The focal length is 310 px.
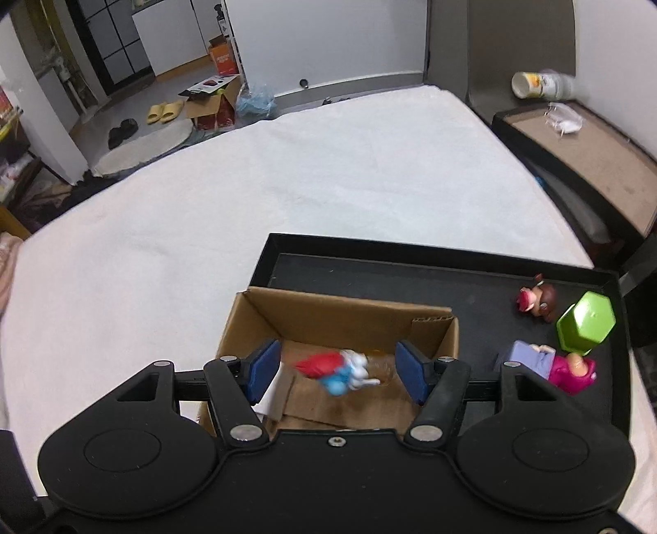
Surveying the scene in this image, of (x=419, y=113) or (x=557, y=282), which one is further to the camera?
(x=419, y=113)

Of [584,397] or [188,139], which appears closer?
[584,397]

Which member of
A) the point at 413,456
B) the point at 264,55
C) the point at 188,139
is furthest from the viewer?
the point at 188,139

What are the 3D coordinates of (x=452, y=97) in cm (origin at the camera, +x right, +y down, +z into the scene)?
(22.4, -33.9, 49.5)

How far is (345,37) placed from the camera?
3.675 ft

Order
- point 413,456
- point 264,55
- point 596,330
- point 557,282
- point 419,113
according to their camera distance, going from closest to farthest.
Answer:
point 413,456
point 596,330
point 557,282
point 419,113
point 264,55

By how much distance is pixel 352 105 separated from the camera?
0.50m

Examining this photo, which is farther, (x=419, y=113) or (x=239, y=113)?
(x=239, y=113)

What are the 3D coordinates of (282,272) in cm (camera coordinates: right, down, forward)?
(-6.0, 0.0, 33.9)

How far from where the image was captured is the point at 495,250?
0.33 m

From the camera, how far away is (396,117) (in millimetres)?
471

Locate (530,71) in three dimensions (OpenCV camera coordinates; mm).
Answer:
(478, -496, 522)

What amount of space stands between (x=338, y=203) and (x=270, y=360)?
294 millimetres

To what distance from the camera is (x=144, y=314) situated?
0.33 meters

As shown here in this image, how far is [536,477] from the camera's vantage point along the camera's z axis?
37 mm

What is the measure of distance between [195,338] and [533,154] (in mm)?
579

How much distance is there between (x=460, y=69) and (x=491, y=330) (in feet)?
4.22

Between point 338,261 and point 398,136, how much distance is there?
24.7cm

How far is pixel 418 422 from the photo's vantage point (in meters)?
0.06

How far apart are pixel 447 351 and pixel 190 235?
358 millimetres

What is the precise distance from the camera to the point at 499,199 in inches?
14.24

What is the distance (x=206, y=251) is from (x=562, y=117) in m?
0.76

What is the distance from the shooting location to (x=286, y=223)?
0.38 m
